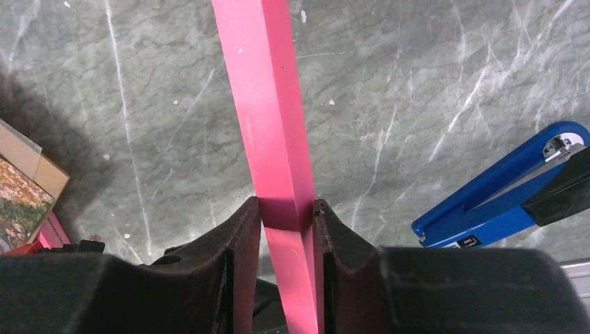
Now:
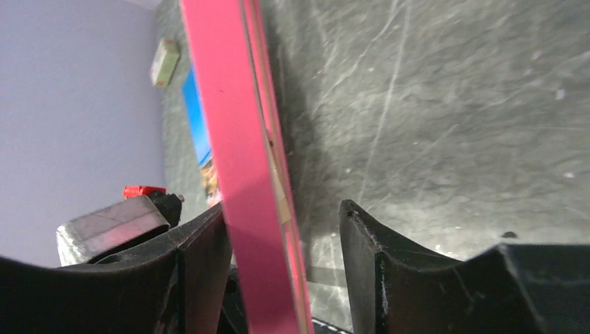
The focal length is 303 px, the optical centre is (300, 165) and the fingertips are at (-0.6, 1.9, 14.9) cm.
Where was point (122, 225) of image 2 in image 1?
out of view
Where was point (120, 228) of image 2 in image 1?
out of view
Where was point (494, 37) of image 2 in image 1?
out of view
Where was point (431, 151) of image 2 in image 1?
[197, 107]
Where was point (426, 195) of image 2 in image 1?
[212, 160]
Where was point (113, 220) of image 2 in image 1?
out of view
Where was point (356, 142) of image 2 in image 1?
[99, 117]
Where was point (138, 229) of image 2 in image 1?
out of view
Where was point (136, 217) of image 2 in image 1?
out of view
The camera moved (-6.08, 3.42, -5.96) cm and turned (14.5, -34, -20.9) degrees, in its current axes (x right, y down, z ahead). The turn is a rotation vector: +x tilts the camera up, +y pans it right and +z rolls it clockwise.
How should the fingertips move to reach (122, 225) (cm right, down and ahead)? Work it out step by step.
Match in image 1: out of view, so can't triangulate
Depth by eye: about 14.3 cm
Right of the camera = (x - centre x) * depth / focal length = (122 - 300) * 14.3 / 303 = -8.4 cm
Down from the camera = (y - centre y) * depth / focal length = (225 - 165) * 14.3 / 303 = 2.8 cm
Offset = (right, down, depth) - fingertips = (-8.4, 2.8, 14.3) - (-0.6, 1.9, 14.9) = (-7.8, 0.9, -0.6) cm
Would the fingertips close on that exact spot? no
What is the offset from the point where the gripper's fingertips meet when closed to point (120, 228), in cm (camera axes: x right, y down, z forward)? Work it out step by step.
Match in image 1: out of view, so can't triangulate
Depth by eye: about 14.1 cm
Right of the camera = (x - centre x) * depth / focal length = (120 - 300) * 14.1 / 303 = -8.4 cm
Down from the camera = (y - centre y) * depth / focal length = (228 - 165) * 14.1 / 303 = 2.9 cm
Offset = (right, down, depth) - fingertips = (-8.4, 2.9, 14.1) - (-0.6, 1.9, 14.9) = (-7.8, 1.0, -0.8) cm
Would the fingertips close on that exact spot? no
